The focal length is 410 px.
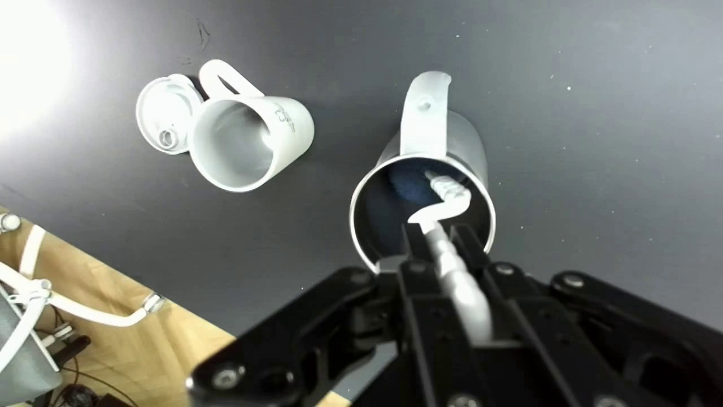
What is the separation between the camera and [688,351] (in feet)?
0.31

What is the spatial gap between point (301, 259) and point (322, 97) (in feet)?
0.68

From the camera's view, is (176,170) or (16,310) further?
(16,310)

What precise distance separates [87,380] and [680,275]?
2149 mm

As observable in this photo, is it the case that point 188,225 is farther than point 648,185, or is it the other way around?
point 188,225

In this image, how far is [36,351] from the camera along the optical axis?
1162 mm

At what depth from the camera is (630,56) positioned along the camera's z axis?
39.2 cm

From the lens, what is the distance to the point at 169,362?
1.66 meters

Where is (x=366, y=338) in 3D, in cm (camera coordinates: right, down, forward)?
(0.1, 3.9, 12.2)

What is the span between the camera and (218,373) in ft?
0.28

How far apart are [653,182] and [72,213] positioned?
726mm

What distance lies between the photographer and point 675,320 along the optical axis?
4.10 inches

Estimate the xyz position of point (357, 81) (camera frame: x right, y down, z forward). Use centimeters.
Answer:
(-0.6, -13.5, 45.0)

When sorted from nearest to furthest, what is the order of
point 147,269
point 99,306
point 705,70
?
point 705,70 → point 147,269 → point 99,306

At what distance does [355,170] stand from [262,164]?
10.5cm

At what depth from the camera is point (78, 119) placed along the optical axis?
537 mm

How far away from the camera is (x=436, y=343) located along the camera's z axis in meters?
0.09

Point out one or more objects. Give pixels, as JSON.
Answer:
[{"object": "slender white stick", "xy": [452, 209]}]
